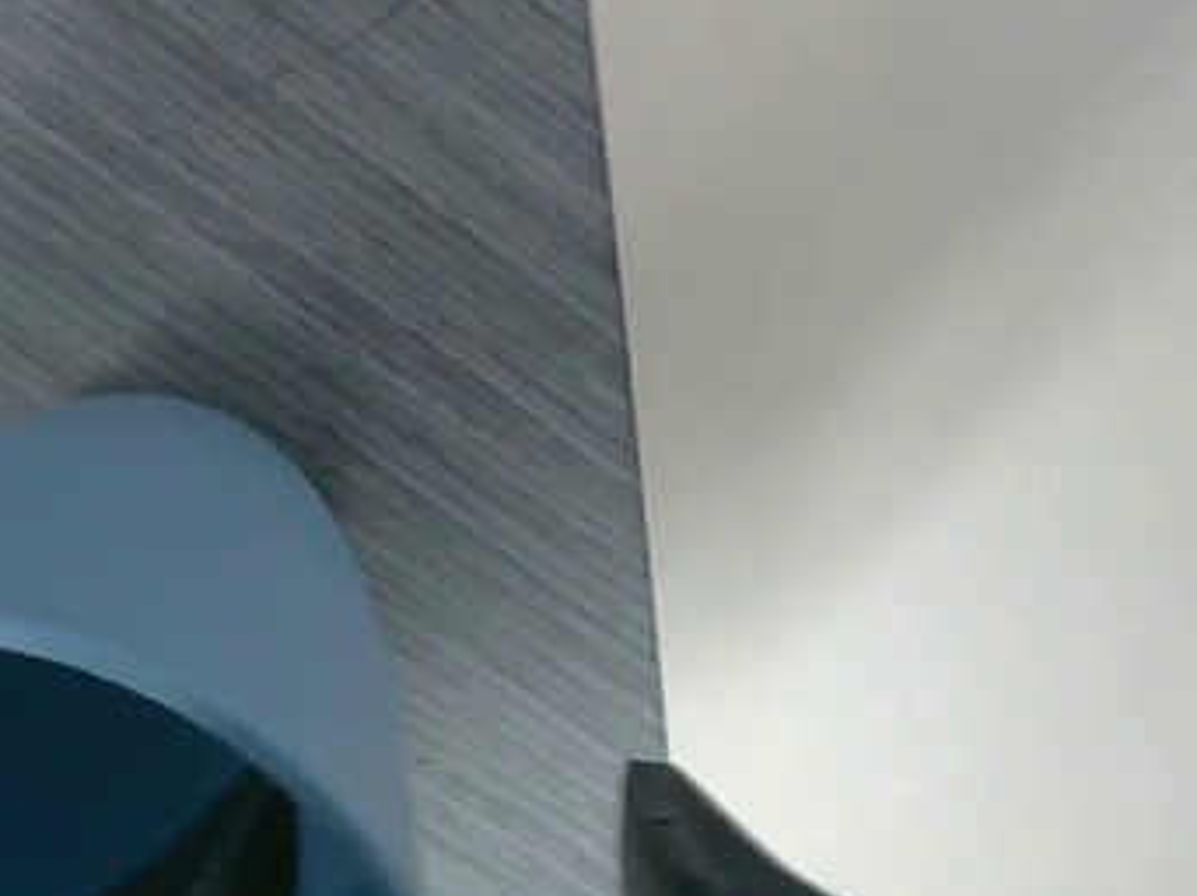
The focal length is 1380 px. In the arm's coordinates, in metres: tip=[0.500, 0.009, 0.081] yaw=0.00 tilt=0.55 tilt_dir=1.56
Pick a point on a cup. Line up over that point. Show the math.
Cup: at (187, 519)
Spot straight below the gripper: (473, 600)
Offset right in the picture ≈ -0.029 m
Offset up in the picture ≈ 0.028 m
Picture right, in the arm's axes = (cos(yaw), sin(yaw)) = (cos(0.00), sin(0.00)) = (1.000, 0.000)
Picture up, in the arm's axes = (-sin(yaw), cos(yaw)) = (0.000, 1.000)
Move = offset right × picture right + offset up × picture up = -0.029 × (1.000, 0.000) + 0.028 × (0.000, 1.000) = (-0.029, 0.028) m
Target = tip + move = (0.500, 0.009) + (-0.029, 0.028) = (0.471, 0.037) m
Length of the move = √((-0.029)² + 0.028²) = 0.040 m
Lined up already (within 0.02 m)? 0.040 ≥ 0.02, so no
